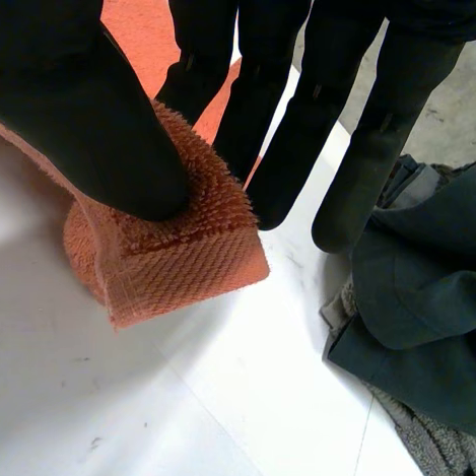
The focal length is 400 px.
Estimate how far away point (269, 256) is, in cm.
30.4
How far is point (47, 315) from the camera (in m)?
0.176
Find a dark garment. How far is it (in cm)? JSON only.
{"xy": [439, 294], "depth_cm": 22.2}
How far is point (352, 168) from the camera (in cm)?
12.2
